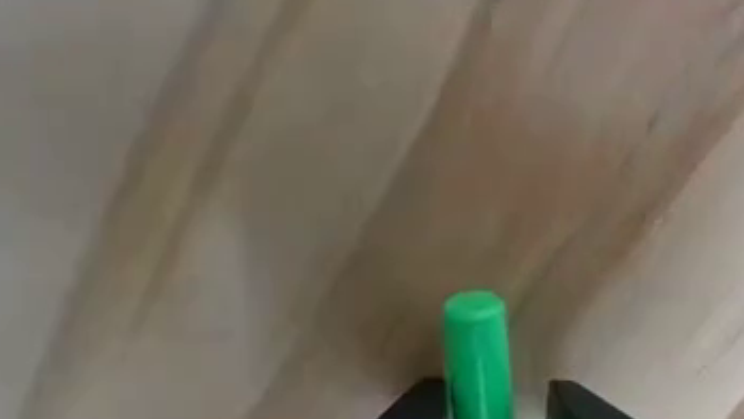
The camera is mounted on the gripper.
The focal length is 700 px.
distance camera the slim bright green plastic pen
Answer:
101 millimetres
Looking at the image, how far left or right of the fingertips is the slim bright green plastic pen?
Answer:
Left by 6 millimetres
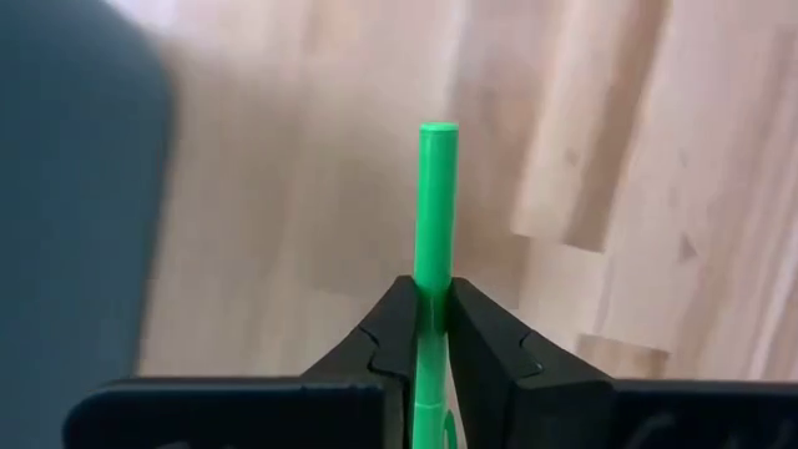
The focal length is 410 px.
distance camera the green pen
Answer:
90 millimetres
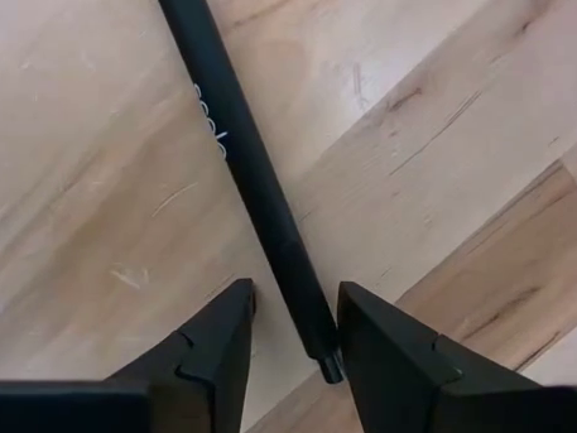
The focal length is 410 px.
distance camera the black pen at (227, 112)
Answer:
92 millimetres
